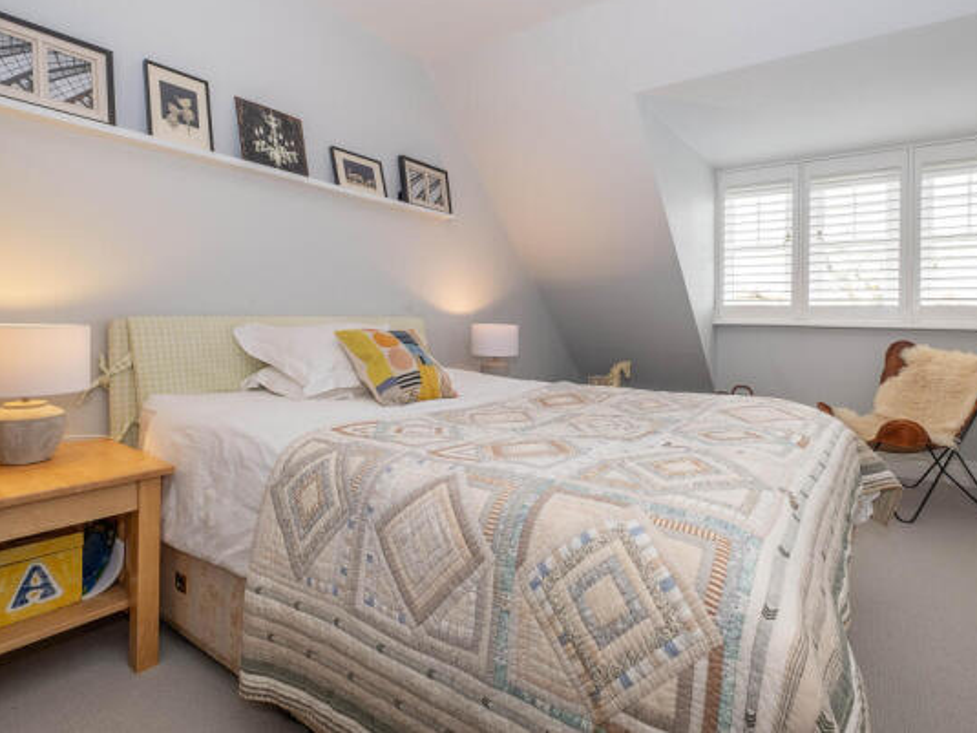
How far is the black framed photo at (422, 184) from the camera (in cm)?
317.8
